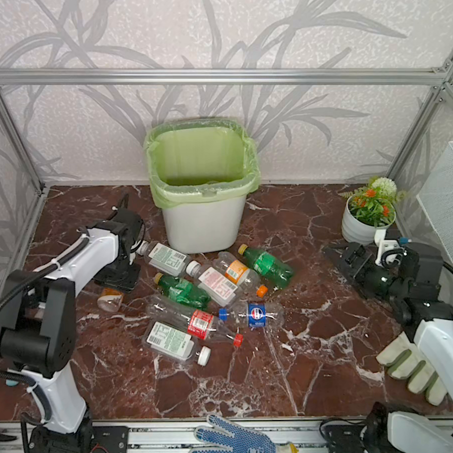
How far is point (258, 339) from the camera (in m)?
0.901
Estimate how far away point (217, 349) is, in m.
0.884
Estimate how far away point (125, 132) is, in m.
1.128
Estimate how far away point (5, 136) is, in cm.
108.7
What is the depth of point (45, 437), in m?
0.656
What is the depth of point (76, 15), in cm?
87.2
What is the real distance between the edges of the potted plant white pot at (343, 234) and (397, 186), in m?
0.194
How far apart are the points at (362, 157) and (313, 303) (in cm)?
54.7
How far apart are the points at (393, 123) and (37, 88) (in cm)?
104.1
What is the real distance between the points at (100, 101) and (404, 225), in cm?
101.5
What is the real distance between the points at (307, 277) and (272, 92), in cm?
52.8
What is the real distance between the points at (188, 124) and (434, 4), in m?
0.641
